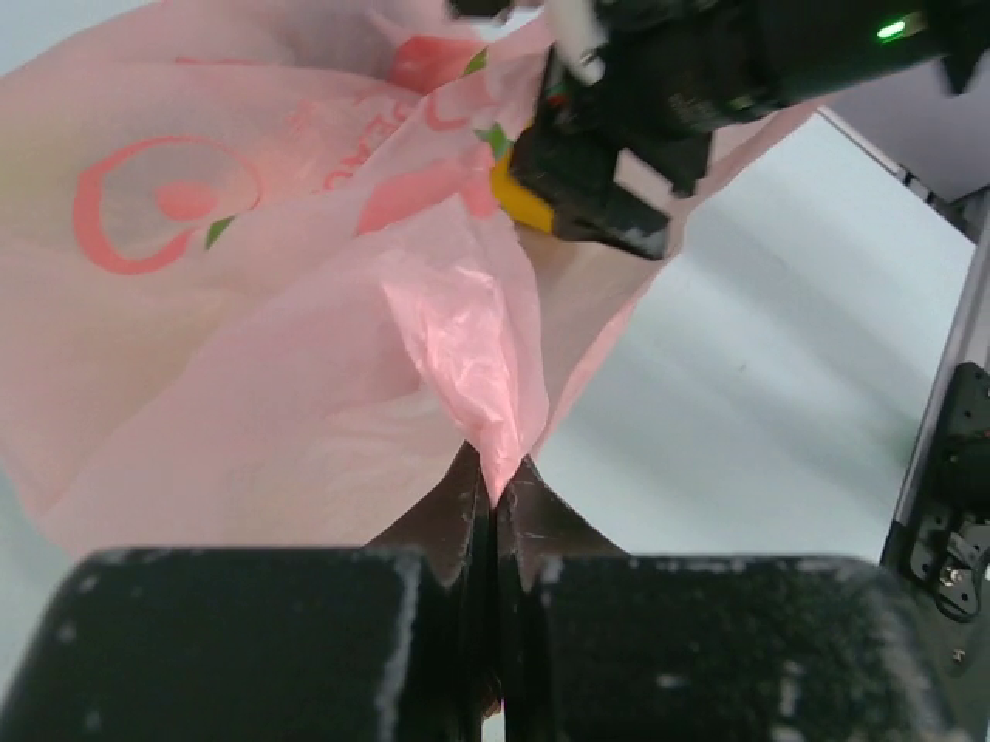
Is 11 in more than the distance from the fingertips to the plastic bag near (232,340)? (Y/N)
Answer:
Y
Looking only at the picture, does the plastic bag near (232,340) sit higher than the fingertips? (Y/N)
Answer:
Y
